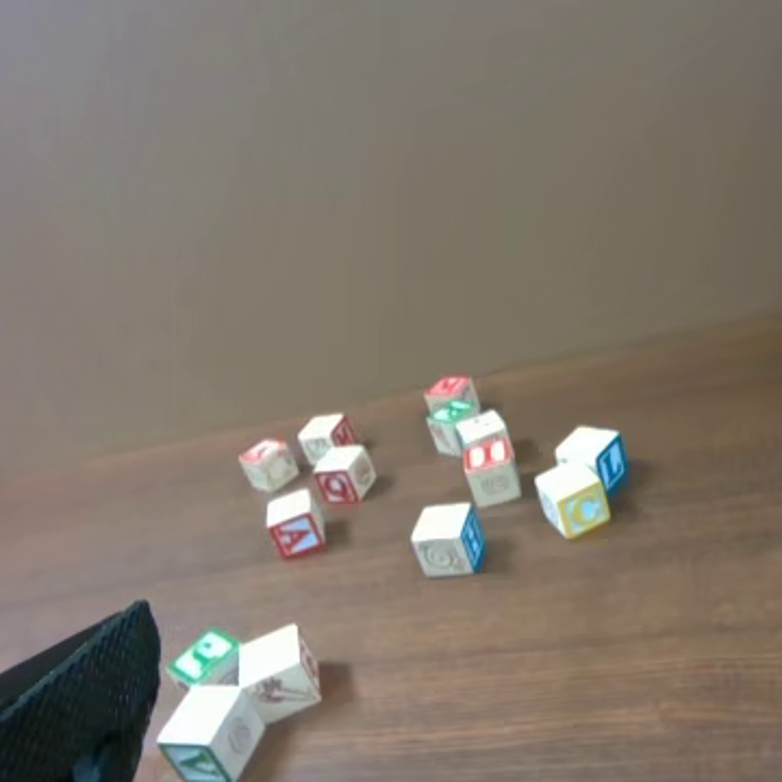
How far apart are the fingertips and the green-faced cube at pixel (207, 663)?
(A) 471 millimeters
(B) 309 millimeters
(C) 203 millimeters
(B)
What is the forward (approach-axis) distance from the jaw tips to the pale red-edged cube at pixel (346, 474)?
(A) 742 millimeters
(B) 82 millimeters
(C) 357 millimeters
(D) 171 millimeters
(C)
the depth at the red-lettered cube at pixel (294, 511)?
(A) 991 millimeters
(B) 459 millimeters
(B)
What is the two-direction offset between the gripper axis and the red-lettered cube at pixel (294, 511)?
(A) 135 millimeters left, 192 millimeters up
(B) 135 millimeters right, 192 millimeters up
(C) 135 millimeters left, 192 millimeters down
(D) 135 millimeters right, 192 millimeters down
(C)
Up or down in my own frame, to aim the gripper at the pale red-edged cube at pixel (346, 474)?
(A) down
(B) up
(A)
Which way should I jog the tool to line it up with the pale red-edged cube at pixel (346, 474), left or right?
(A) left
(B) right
(A)
